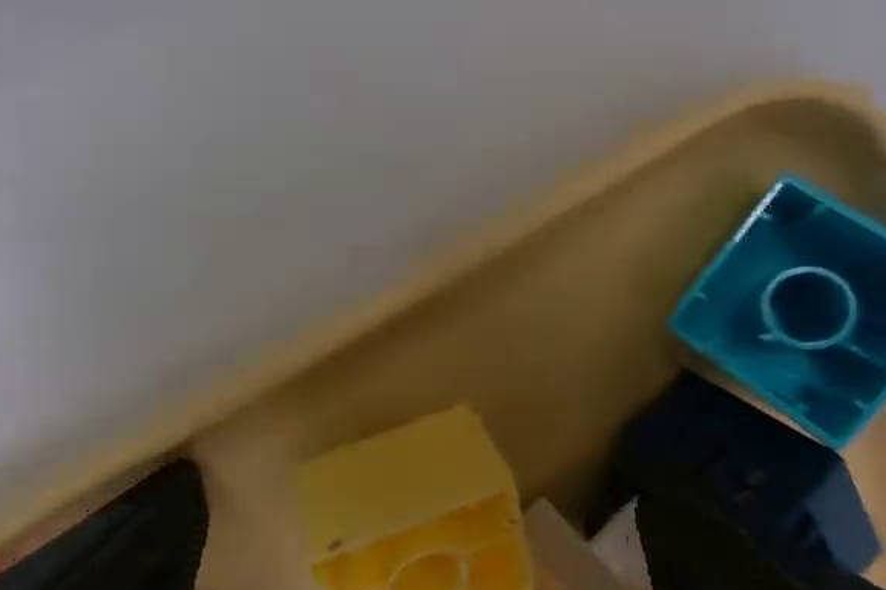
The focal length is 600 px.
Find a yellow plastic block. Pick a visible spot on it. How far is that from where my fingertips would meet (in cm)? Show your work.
Where the fingertips would meet: at (424, 489), depth ~ 9.5 cm
Yellow plastic block: at (410, 511), depth ~ 8.8 cm
Forward = object depth - fingertip depth = 8.8 - 9.5 = -0.7 cm
Right of the fingertips ~ -0.2 cm
Down from the fingertips ~ 0.1 cm
Total distance = sqrt(forward**2 + right**2 + down**2) = sqrt((-0.7)**2 + (-0.2)**2 + 0.1**2) = 0.7 cm
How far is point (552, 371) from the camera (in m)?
0.113
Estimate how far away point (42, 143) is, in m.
0.076
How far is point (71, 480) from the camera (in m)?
0.083
